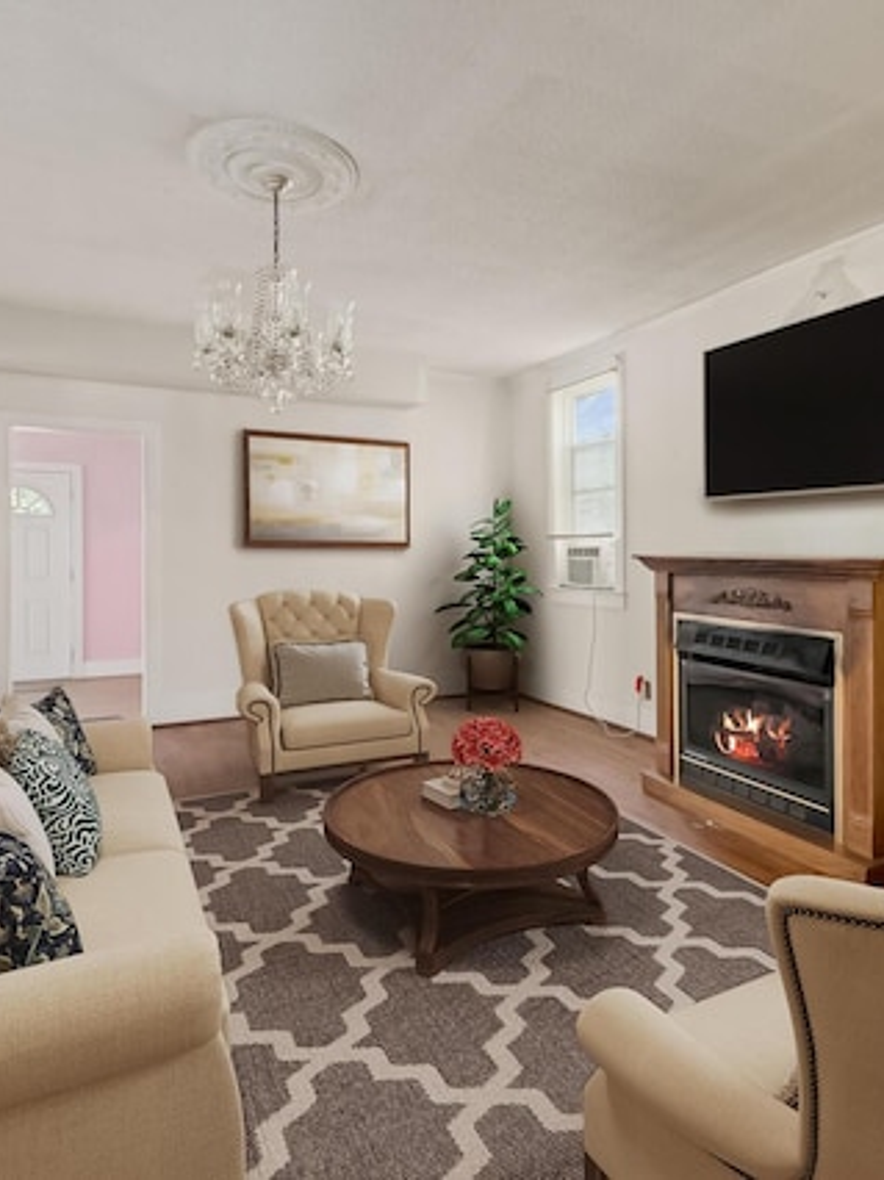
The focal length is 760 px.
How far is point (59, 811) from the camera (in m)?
1.959
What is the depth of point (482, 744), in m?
2.604
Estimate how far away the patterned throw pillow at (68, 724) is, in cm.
255.7
